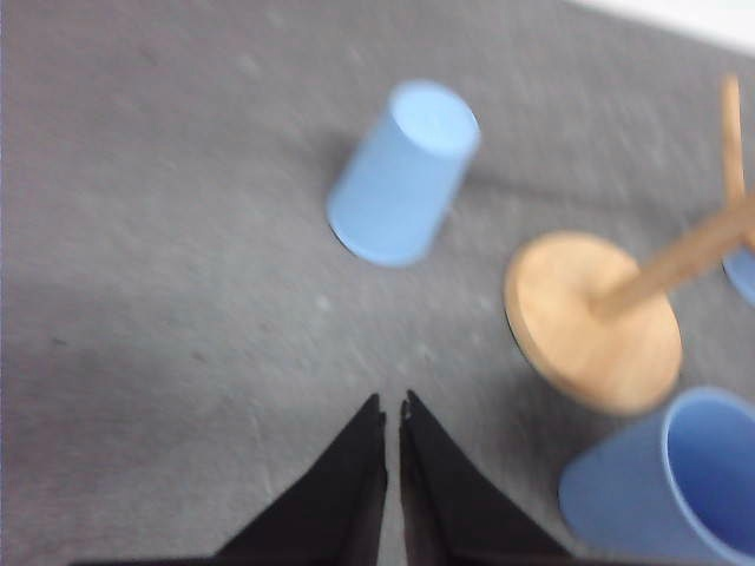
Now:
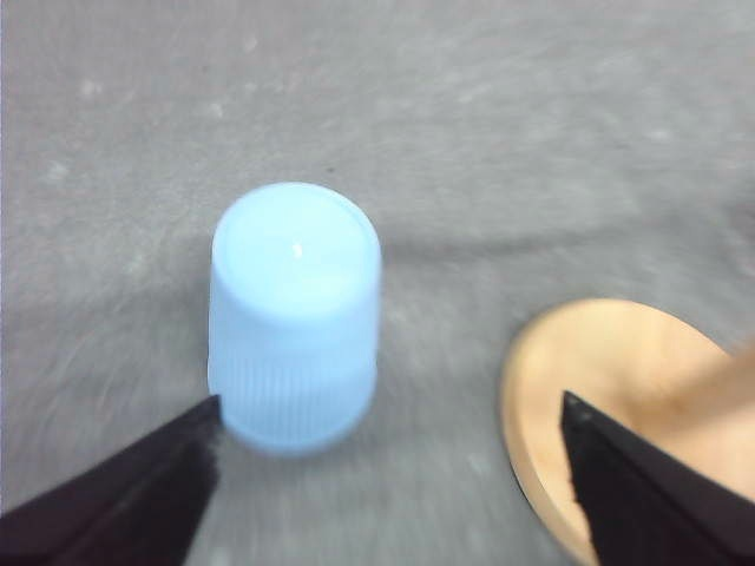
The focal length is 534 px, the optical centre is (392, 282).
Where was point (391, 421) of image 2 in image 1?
[436, 265]
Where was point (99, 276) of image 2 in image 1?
[271, 133]
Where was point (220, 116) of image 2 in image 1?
[358, 60]
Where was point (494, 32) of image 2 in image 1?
[555, 58]
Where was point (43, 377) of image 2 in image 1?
[233, 177]
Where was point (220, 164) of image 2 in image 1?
[353, 90]
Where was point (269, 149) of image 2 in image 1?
[386, 89]
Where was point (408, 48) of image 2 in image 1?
[492, 52]
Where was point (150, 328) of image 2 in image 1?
[299, 170]
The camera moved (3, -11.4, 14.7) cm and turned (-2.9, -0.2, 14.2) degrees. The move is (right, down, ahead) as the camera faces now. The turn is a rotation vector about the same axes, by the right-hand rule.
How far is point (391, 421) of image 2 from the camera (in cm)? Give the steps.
Match in image 1: (436, 265)
Lens distortion: small
With the camera's turn undone = (436, 265) rotated by (2.9, 0.2, -14.2) degrees = (429, 228)
Shift in y = 228 - 421 = -193 px
Pixels from centre = 228 - 282 = -54 px
Depth = (focal length * move down - pixels from centre * move ahead) / shift = (534 * (-11.4) - (-54) * 14.7) / (-193) = (-6087.6 - (-793.8)) / (-193) = -5293.8 / (-193) = 27.4 cm
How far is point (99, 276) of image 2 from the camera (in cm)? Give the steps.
Match in image 1: (271, 133)
Lens distortion: small
With the camera's turn undone = (271, 133) rotated by (2.9, 0.2, -14.2) degrees = (235, 139)
Shift in y = 139 - 276 = -137 px
Pixels from centre = 139 - 282 = -143 px
Depth = (focal length * move down - pixels from centre * move ahead) / shift = (534 * (-11.4) - (-143) * 14.7) / (-137) = (-6087.6 - (-2102.1)) / (-137) = -3985.5 / (-137) = 29.1 cm
